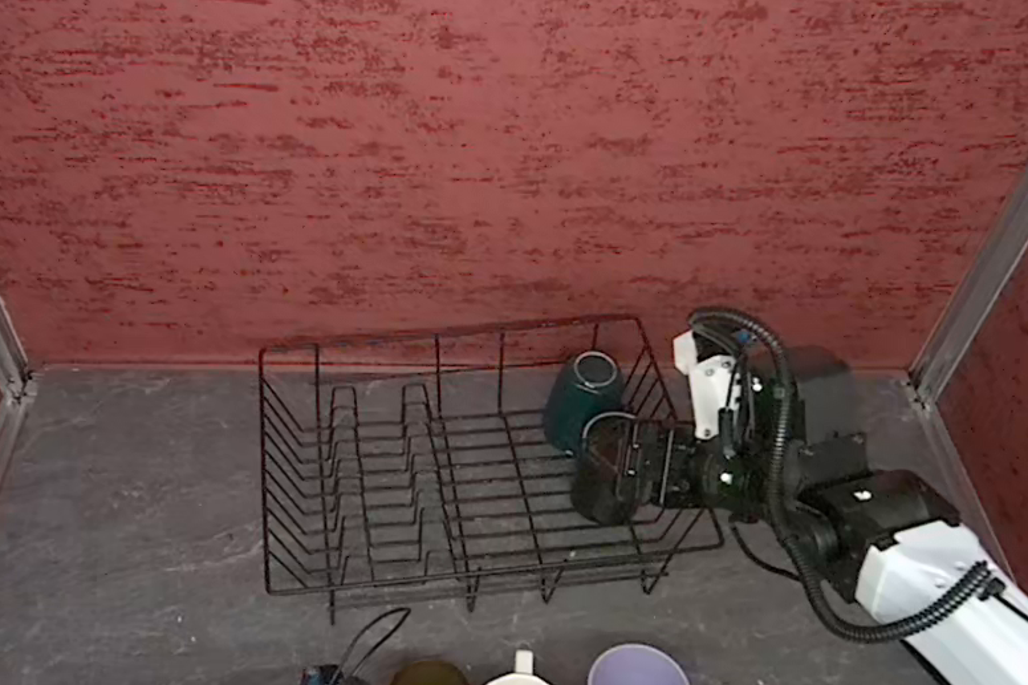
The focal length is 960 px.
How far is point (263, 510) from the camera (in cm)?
96.1
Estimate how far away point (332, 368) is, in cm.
126.6
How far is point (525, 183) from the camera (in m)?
1.05
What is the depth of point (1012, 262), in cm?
111.3
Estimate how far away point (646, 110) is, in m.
0.99
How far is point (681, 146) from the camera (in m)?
1.02
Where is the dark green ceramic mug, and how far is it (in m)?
(592, 385), 1.050 m
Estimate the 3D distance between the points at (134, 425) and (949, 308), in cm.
102.0
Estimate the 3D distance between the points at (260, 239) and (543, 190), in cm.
32.9
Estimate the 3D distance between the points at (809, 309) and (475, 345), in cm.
42.1
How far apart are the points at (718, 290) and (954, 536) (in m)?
0.66
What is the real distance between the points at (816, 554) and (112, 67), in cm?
79.6
